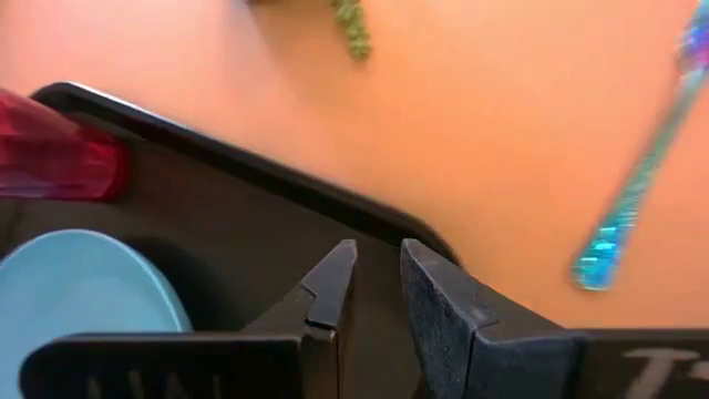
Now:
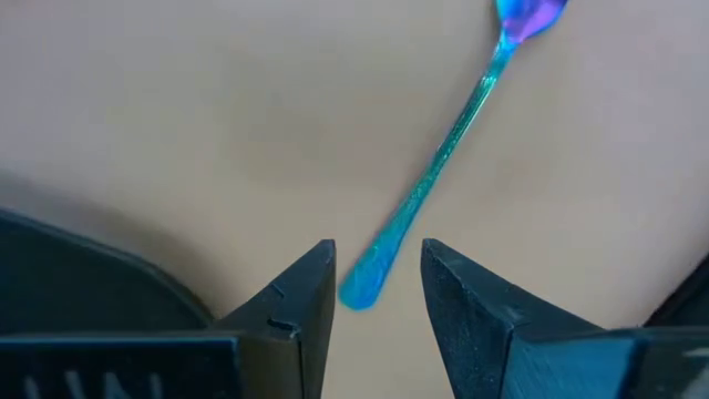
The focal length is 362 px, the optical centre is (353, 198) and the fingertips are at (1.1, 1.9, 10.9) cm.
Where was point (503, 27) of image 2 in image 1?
[684, 64]
